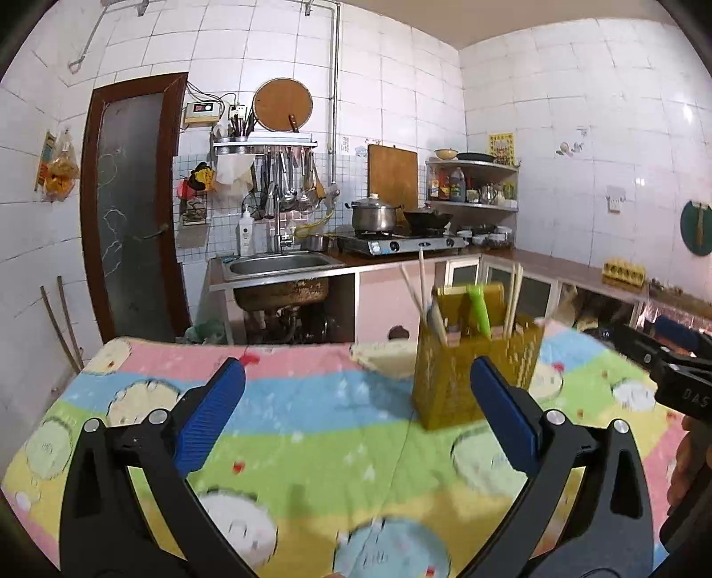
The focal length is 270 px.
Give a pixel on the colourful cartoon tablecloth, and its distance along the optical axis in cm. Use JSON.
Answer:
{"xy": [312, 427], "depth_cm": 30.3}

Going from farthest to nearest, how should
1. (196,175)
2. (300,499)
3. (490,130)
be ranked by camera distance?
1. (490,130)
2. (196,175)
3. (300,499)

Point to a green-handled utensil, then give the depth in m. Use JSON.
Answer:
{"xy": [481, 311], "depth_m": 0.322}

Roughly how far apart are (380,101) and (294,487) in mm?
2092

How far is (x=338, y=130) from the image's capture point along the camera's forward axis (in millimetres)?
1564

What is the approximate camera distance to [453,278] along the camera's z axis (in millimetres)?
1542

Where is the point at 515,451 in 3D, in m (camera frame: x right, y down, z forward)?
(0.050, 0.052, 0.063)

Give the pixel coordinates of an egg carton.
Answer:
(623,271)

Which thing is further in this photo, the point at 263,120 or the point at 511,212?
the point at 511,212

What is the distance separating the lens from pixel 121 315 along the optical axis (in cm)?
119.5

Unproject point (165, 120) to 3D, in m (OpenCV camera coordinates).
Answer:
(-1.058, -0.907, 1.046)

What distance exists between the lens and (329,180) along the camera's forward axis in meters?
1.607

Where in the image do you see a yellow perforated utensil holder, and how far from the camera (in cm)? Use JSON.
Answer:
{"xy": [450, 387], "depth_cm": 28.0}

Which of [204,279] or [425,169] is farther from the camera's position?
[425,169]

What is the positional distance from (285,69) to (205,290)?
143.7 cm

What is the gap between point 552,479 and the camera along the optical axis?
1.55 inches

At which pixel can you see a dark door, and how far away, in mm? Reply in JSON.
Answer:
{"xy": [129, 214], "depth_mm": 1109}

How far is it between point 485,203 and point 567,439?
2078 mm

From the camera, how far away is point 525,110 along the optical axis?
5.070 ft

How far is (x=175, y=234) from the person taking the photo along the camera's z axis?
4.155 ft

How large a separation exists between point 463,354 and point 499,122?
7.720 ft

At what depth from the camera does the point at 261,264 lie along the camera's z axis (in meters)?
1.272

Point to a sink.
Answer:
(281, 265)
